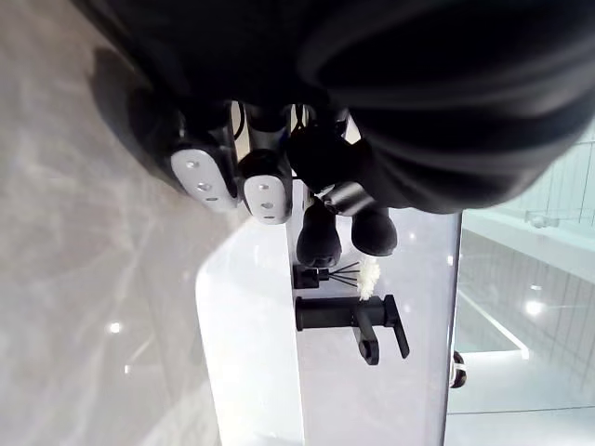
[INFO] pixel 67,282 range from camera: 61 millimetres.
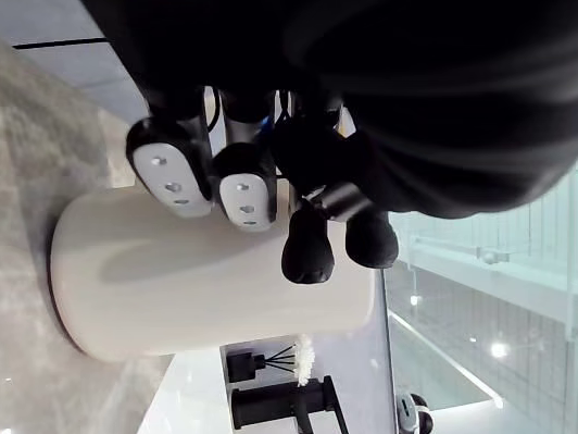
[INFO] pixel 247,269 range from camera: 130 millimetres.
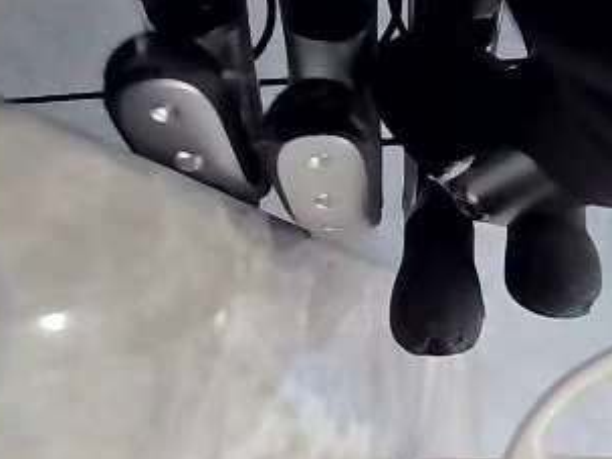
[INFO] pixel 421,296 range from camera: 104 millimetres.
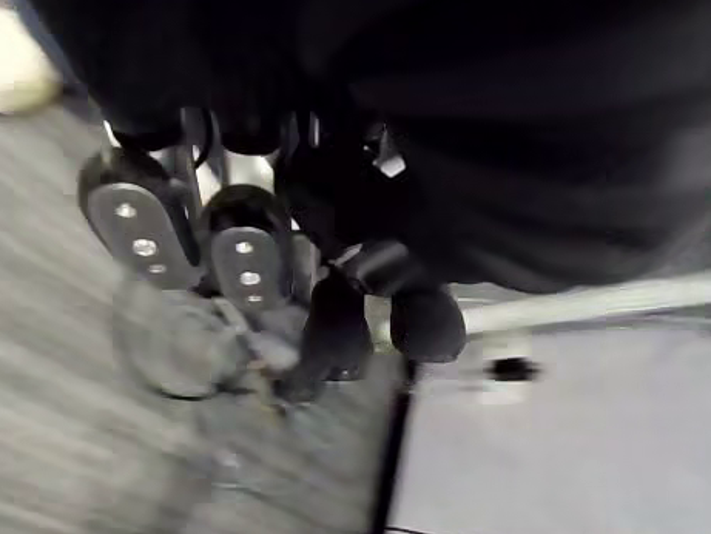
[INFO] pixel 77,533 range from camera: 509 millimetres.
